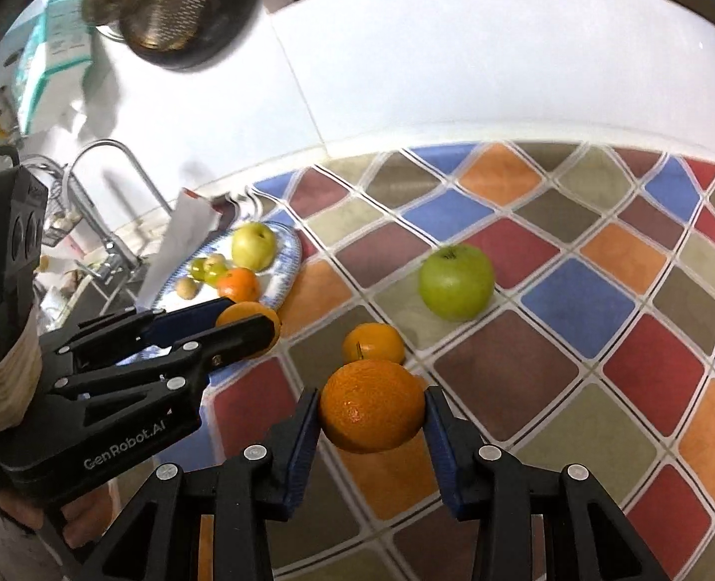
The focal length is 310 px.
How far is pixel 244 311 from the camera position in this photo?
160 millimetres

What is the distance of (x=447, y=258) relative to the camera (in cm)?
17.9

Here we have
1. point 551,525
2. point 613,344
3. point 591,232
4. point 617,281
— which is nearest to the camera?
point 551,525

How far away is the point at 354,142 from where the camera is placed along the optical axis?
342 millimetres

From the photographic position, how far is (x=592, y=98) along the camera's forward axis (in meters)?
0.203

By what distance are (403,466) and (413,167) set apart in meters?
0.284

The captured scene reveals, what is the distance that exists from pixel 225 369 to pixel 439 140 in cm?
30.9

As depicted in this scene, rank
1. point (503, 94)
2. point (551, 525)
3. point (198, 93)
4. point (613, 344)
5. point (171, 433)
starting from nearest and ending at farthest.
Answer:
1. point (551, 525)
2. point (171, 433)
3. point (613, 344)
4. point (503, 94)
5. point (198, 93)

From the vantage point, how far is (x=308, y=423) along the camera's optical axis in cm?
9.0

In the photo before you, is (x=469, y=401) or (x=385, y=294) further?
(x=385, y=294)

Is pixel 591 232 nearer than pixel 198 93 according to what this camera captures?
Yes

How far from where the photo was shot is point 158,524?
4.1 centimetres

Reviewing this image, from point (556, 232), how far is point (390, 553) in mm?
263

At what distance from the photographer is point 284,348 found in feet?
0.756

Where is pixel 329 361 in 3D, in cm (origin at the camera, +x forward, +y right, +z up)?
(20.9, -2.0, -4.9)

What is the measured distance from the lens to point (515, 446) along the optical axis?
0.132m

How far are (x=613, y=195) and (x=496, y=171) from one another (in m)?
0.133

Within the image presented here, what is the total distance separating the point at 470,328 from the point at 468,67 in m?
0.258

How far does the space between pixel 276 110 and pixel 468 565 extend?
1.489ft

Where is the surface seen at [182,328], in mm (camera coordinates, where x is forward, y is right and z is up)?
(151, -98, -19)

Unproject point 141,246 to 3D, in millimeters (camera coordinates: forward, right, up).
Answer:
(586, -504, 110)

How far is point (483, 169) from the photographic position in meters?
0.282

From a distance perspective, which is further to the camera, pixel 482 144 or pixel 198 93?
pixel 198 93
